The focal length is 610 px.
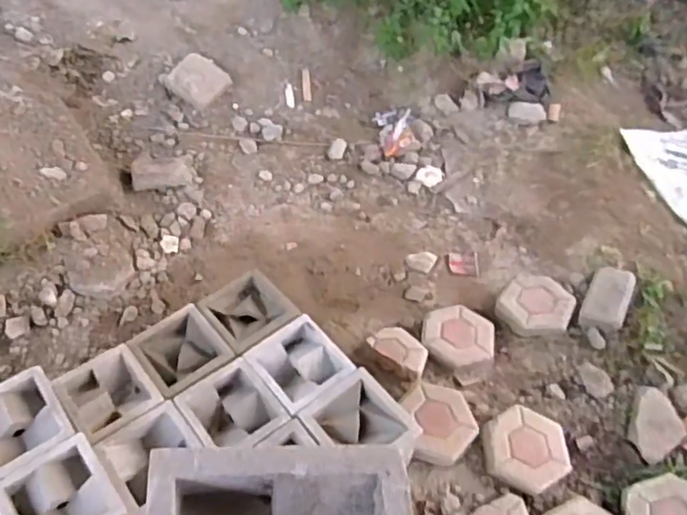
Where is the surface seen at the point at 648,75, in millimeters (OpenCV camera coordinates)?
(1174, -716, 2639)

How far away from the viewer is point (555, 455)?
1.660 meters

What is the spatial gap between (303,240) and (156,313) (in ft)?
1.882

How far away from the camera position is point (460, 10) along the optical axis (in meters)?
2.493

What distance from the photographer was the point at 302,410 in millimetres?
1401

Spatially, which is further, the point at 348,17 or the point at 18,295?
the point at 348,17

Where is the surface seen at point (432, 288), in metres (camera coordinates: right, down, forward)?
(0.274, 0.102, 2.036)

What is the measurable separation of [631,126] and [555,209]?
53.4 centimetres

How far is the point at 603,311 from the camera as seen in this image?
194.0 centimetres

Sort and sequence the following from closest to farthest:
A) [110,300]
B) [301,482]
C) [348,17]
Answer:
[301,482] < [110,300] < [348,17]

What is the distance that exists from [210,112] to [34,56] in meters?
0.699

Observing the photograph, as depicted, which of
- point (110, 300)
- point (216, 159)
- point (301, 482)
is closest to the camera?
point (301, 482)

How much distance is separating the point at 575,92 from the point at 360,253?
3.624 ft

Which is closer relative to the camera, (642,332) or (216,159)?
(642,332)

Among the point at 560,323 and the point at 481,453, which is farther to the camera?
the point at 560,323

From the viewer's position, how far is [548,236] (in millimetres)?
2175

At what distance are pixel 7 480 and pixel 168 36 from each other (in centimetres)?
196.5

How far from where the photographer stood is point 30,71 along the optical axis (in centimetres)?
205.5

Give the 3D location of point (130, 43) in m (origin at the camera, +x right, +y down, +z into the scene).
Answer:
(-0.880, -0.881, 2.436)

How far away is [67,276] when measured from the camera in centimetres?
182.9

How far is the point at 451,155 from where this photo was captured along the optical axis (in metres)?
2.366

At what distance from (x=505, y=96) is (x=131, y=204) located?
4.817 feet

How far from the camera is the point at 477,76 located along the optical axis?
2491mm
